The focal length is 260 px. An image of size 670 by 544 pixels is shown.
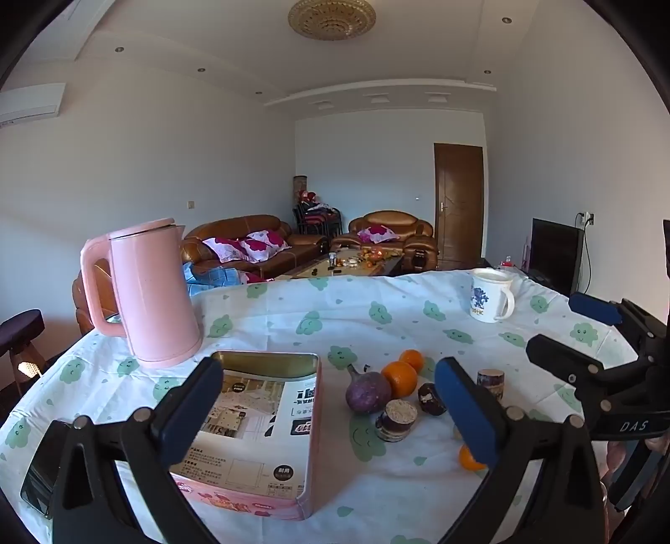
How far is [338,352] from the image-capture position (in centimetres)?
39.3

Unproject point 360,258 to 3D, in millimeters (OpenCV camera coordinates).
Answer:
(291, -245, 2266)

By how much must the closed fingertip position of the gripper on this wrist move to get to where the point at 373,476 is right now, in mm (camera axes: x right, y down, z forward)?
(42, 139, 53)

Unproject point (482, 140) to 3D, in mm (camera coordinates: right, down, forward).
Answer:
(2640, -2488, 3248)

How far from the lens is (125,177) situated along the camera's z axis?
5.645ft

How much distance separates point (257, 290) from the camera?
1.709 feet

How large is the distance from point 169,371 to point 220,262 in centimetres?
210.9

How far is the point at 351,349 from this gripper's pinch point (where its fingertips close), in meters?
0.281

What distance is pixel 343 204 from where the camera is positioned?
446.2 centimetres

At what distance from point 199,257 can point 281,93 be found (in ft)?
9.600

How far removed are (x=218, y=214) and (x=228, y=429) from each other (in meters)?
3.231

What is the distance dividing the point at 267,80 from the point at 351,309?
373.7 cm

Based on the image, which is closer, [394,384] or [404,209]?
[394,384]

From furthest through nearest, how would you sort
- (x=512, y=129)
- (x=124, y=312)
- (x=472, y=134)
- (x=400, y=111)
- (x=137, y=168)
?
(x=400, y=111), (x=472, y=134), (x=512, y=129), (x=137, y=168), (x=124, y=312)

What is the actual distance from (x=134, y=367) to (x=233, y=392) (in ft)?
0.668

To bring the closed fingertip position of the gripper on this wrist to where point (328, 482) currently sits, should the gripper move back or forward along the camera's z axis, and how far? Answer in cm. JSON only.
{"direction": "forward", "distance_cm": 5.1}

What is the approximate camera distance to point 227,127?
112.05 inches

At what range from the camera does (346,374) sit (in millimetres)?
339

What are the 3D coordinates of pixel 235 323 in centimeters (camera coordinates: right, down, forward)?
(-17.9, 7.2, 47.0)

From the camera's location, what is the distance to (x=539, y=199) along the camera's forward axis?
5.999 feet

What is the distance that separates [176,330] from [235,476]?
0.843ft

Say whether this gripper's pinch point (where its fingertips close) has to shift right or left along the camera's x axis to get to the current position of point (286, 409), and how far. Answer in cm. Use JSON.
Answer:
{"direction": "left", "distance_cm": 4.9}

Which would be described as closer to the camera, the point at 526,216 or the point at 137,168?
the point at 137,168

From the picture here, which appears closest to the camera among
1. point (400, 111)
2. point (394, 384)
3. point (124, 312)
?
point (394, 384)

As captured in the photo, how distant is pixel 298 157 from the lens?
4.503m

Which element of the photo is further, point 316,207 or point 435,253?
point 316,207

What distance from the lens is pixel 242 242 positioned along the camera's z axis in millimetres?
2714
